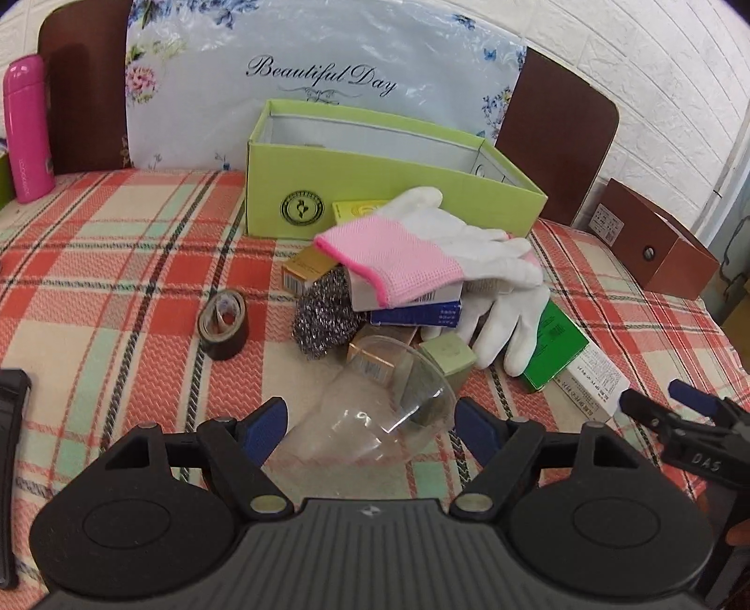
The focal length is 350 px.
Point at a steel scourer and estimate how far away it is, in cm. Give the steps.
Position in the image: (324, 315)
Endpoints: (309, 286), (344, 345)
Apparent size = √((344 - 309)² + (345 - 286)²) = 69 px
Physical size ≈ 4.2 cm
Depth = focal length · physical size / apparent size = 350 · 4.2 / 69 = 21.3 cm
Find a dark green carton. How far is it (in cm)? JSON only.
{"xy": [553, 347], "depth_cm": 23.3}
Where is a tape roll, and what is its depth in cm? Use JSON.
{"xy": [223, 324], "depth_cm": 20.1}
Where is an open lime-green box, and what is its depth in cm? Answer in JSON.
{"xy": [389, 188], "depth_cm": 26.8}
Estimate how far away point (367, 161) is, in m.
0.247
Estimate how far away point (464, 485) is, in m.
0.177
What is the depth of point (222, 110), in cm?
32.6
